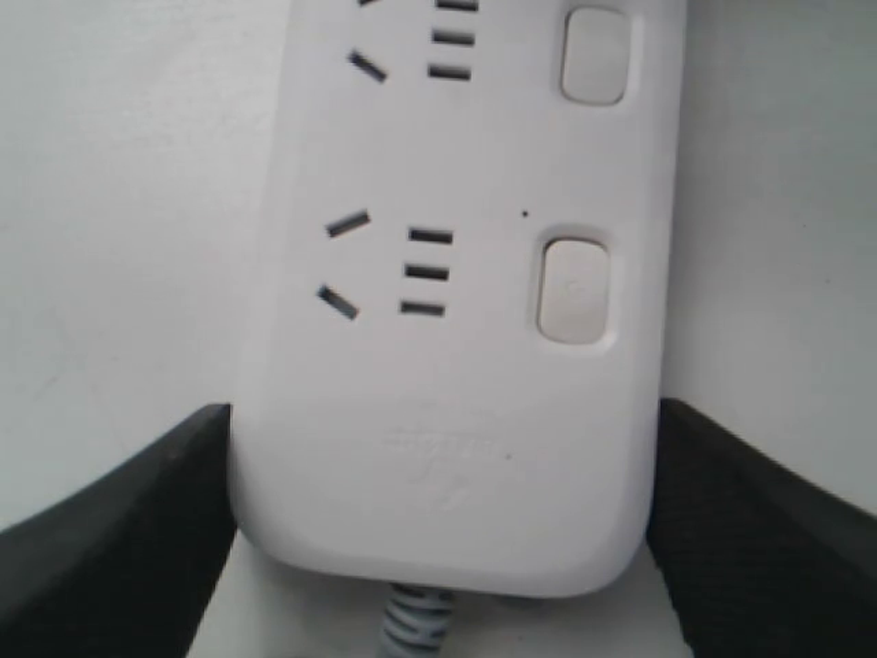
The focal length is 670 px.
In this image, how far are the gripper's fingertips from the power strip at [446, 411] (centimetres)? 1.9
